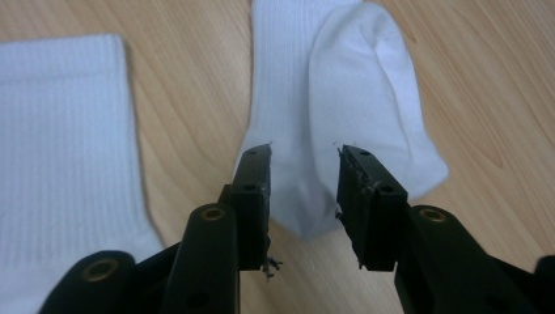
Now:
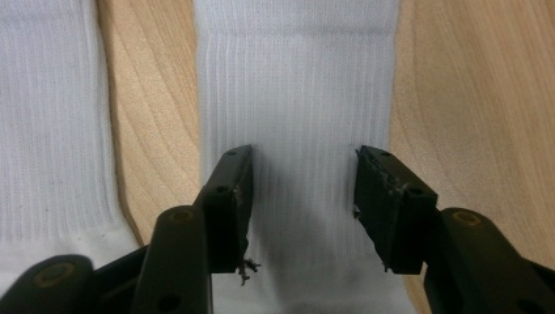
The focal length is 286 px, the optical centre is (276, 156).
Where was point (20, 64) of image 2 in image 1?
[62, 109]
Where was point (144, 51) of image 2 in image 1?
[162, 95]
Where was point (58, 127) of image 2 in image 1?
[92, 154]
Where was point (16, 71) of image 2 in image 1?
[58, 114]
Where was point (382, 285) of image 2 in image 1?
hidden
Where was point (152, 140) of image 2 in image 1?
[171, 157]
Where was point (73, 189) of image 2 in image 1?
[105, 203]
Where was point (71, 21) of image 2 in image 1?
[107, 76]
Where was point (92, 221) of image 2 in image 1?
[121, 229]
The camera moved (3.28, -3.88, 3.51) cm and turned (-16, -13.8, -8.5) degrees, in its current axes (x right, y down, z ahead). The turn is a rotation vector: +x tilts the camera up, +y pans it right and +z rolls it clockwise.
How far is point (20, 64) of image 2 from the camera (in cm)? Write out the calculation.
Same point in image 1: (62, 109)
Lens distortion: small
With the camera's turn undone = (62, 109) rotated by (16, 13.8, 8.5) degrees = (154, 7)
Parallax in x = 154 - 20 = 134 px
Pixels from centre = 154 - 276 = -122 px
Depth = (focal length * move right - pixels from centre * move ahead) / parallax = (286 * 3.28 - (-122) * 3.51) / 134 = (938.08 - (-428.22)) / 134 = 1366.3 / 134 = 10.2 cm
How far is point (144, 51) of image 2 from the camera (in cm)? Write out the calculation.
Same point in image 1: (162, 95)
Lens distortion: small
With the camera's turn undone = (162, 95) rotated by (16, 13.8, 8.5) degrees = (245, -2)
Parallax in x = 245 - 144 = 101 px
Pixels from centre = 245 - 276 = -31 px
Depth = (focal length * move right - pixels from centre * move ahead) / parallax = (286 * 3.28 - (-31) * 3.51) / 101 = (938.08 - (-108.81)) / 101 = 1046.89 / 101 = 10.4 cm
